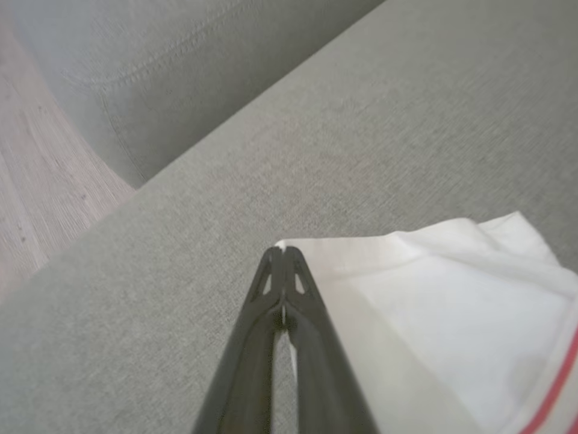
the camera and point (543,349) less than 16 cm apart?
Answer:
Yes
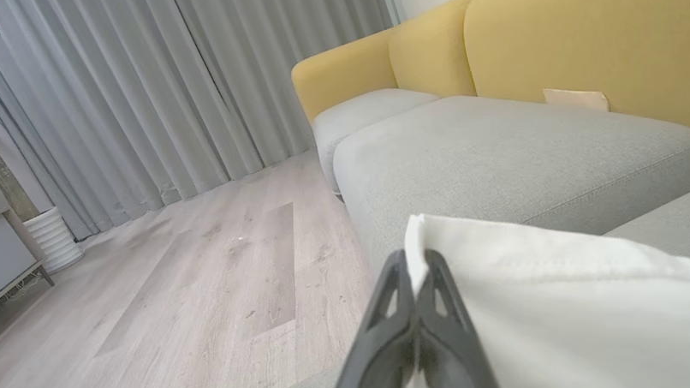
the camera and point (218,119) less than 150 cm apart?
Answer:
No
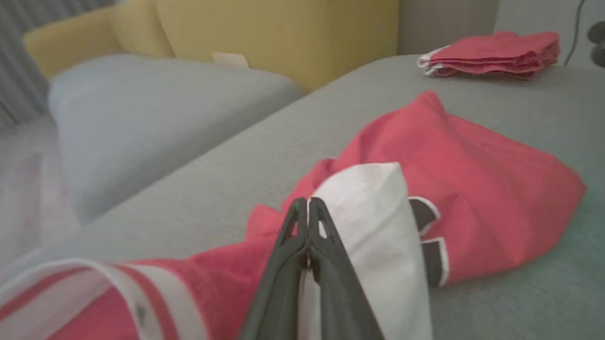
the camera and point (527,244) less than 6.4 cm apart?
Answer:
No
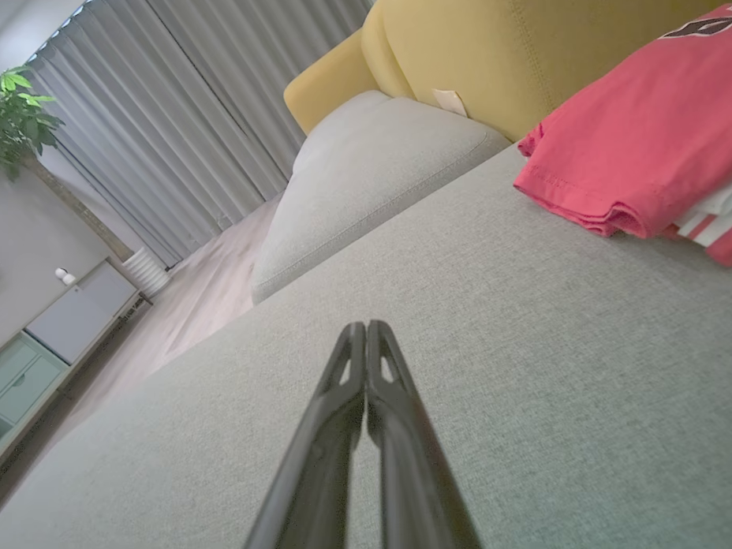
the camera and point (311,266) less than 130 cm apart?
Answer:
Yes
